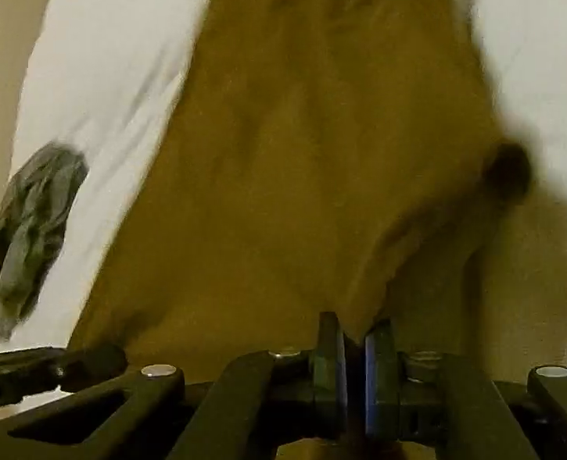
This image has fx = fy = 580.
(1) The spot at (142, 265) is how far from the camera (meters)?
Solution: 0.425 meters
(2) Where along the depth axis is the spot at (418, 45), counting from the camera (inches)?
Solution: 10.2 inches
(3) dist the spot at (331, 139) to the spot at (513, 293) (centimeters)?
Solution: 12.3 centimeters
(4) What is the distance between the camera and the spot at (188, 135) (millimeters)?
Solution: 405 millimeters
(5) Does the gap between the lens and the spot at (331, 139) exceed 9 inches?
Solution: yes
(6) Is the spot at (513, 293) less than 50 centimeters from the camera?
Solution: yes
